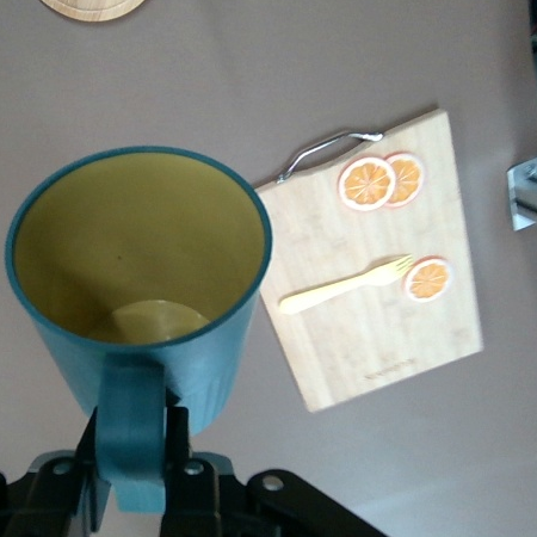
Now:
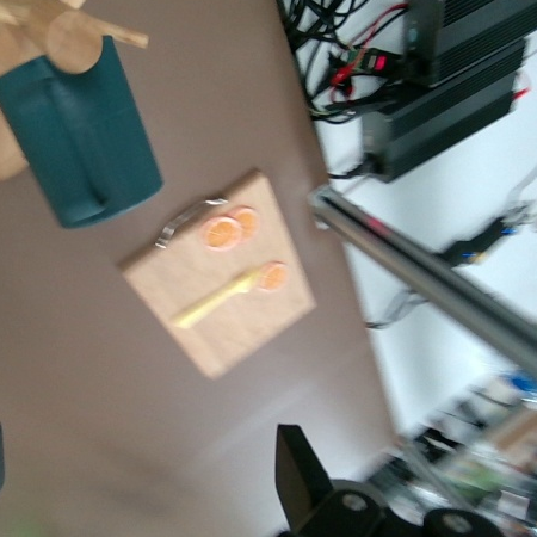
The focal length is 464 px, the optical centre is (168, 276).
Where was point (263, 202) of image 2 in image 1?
[435, 153]
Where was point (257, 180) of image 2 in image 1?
[432, 118]
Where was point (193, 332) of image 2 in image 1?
[301, 327]
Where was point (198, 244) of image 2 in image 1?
[331, 189]
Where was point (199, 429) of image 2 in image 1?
hidden
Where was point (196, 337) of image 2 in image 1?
[303, 336]
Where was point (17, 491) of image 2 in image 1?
hidden
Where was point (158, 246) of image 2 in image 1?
[277, 179]
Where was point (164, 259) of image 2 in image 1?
[280, 198]
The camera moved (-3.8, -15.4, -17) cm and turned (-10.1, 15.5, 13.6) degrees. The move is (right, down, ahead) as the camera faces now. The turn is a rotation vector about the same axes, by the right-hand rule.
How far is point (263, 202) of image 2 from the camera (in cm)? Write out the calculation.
Match in image 1: (435, 153)
Lens distortion: small
Without the rotation = (435, 153) rotated by (10.1, -15.5, -13.6) degrees = (258, 34)
Shift in y = 34 − 202 = -168 px
Pixels from centre = 34 − 276 = -242 px
Depth = (focal length × move down − pixels from centre × move ahead) ÷ shift = (464 × (-15.4) − (-242) × (-17)) ÷ (-168) = (-7145.6 − 4114) ÷ (-168) = -11259.6 ÷ (-168) = 67.0 cm
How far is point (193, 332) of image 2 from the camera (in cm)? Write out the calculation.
Match in image 1: (301, 327)
Lens distortion: small
Without the rotation = (301, 327) rotated by (10.1, -15.5, -13.6) degrees = (171, 228)
Shift in y = 228 − 332 = -104 px
Pixels from centre = 228 − 276 = -48 px
Depth = (focal length × move down − pixels from centre × move ahead) ÷ shift = (464 × (-15.4) − (-48) × (-17)) ÷ (-104) = (-7145.6 − 816) ÷ (-104) = -7961.6 ÷ (-104) = 76.6 cm
